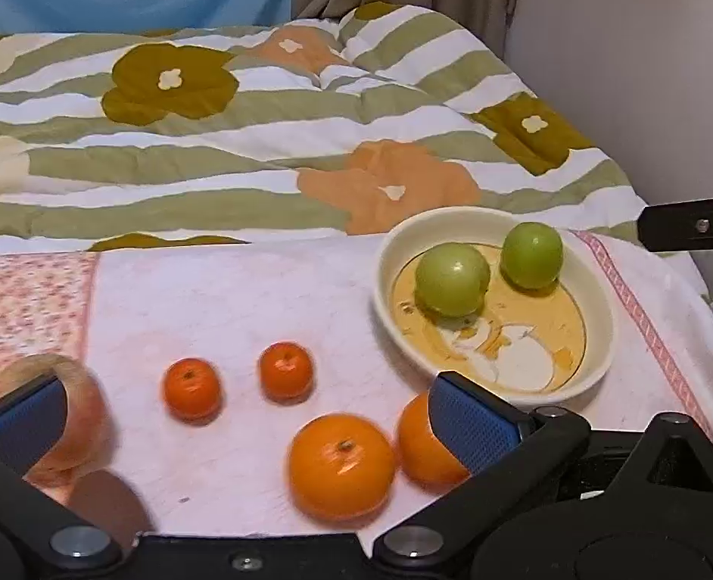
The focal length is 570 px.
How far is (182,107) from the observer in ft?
2.943

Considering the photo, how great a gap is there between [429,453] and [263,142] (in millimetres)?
674

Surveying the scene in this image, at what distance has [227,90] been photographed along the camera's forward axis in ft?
2.977

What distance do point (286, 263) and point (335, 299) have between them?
0.177ft

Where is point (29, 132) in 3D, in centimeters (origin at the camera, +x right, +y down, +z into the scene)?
(-55.6, -27.1, 82.7)

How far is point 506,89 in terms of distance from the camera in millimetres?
1080

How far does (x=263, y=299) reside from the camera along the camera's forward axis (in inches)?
16.53

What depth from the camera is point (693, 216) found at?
0.189 meters

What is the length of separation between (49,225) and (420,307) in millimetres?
576

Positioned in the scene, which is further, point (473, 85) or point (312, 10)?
point (312, 10)

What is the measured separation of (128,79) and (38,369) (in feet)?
2.724

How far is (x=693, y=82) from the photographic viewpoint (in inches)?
35.95

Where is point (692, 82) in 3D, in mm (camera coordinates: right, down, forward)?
(684, -381, 916)

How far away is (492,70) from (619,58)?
314 millimetres

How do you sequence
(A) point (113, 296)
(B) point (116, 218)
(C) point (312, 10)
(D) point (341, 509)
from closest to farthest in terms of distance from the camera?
(D) point (341, 509), (A) point (113, 296), (B) point (116, 218), (C) point (312, 10)

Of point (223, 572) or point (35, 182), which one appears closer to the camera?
point (223, 572)

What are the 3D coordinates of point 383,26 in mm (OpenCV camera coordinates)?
(78, -585, 1174)

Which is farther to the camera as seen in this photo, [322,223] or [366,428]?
[322,223]

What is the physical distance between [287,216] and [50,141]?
0.436 meters

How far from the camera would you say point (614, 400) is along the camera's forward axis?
1.283ft

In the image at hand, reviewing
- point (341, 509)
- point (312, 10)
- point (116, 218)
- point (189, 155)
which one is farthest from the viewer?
point (312, 10)

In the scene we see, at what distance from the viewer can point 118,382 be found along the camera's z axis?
0.348 meters

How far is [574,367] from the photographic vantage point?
15.77 inches
